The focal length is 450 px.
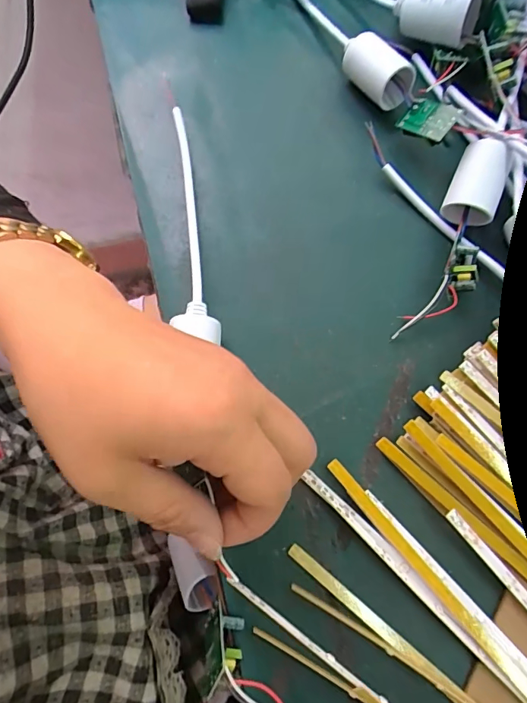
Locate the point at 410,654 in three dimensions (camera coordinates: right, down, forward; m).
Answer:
(0.067, 0.139, 0.204)

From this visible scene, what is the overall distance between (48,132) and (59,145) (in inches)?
0.99

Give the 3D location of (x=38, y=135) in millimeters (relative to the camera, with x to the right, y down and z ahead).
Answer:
(-398, -382, 792)

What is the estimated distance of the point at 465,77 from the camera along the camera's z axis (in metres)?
0.301

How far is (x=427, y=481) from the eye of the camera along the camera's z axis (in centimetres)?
22.5

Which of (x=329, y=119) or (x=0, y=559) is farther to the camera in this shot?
(x=329, y=119)

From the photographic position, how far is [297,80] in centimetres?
31.1

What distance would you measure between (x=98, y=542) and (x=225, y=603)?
0.107 meters

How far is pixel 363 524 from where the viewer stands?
0.220 meters

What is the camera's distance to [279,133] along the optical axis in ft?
0.974

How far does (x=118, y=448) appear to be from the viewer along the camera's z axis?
0.148 m

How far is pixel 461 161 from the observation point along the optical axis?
0.265 m

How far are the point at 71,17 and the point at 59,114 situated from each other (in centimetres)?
18.6

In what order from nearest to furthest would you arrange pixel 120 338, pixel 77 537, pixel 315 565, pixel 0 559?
pixel 120 338, pixel 315 565, pixel 0 559, pixel 77 537

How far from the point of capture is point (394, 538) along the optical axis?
218 mm

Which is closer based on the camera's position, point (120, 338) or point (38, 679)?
point (120, 338)

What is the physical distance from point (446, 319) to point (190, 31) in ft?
0.898

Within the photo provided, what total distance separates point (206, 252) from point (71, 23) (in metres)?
0.564

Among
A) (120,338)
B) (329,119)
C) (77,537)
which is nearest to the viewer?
(120,338)

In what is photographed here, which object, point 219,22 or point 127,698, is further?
point 219,22

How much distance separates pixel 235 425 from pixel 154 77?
0.262m

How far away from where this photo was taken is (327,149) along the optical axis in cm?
29.3

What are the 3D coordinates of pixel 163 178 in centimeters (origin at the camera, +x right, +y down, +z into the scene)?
(-6.3, -11.0, 28.4)
